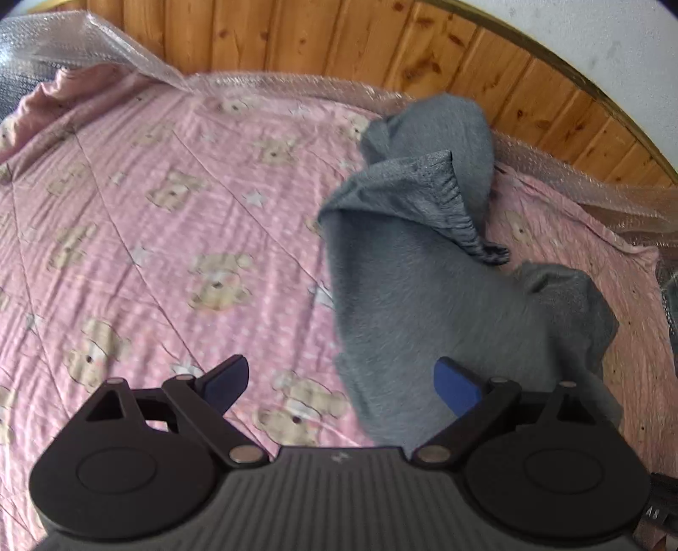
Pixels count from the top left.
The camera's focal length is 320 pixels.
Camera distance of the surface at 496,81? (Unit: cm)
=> About 33.9 cm.
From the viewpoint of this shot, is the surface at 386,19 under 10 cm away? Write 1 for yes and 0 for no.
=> 0
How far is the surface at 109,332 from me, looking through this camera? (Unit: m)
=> About 0.221 m.
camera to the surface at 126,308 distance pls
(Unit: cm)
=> About 23.6 cm.
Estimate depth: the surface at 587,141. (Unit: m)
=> About 0.367 m.
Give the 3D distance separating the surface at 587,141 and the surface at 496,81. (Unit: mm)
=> About 201 mm.
